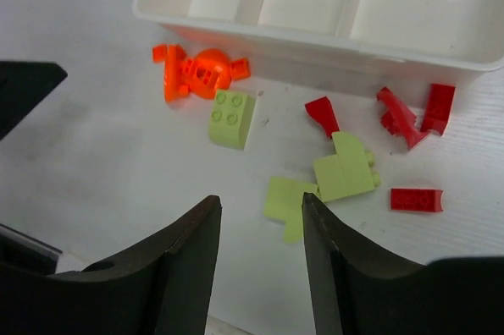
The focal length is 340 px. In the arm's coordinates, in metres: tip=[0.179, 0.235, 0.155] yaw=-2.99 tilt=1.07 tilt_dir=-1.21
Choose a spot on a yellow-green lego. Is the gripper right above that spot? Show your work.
Yellow-green lego: pixel (230, 121)
Where the gripper would land: (327, 205)
Offset right in the image ~ -0.076 m
Offset up in the image ~ 0.073 m
Image right, in the arm's axes = (cos(yaw), sin(yaw)) = (cos(-2.99), sin(-2.99)) = (-0.989, -0.151)
Image up, in the arm's axes = (-sin(yaw), cos(yaw)) = (0.151, -0.989)
Move = offset right * image right + offset up * image up = -0.076 * (-0.989, -0.151) + 0.073 * (0.151, -0.989) = (0.086, -0.061) m
Target = tip + move = (0.179, 0.235) + (0.086, -0.061) = (0.265, 0.174) m
Distance to move = sqrt(0.086**2 + (-0.061)**2) = 0.105 m
Lined up (within 0.02 m)? 0.105 >= 0.02, so no
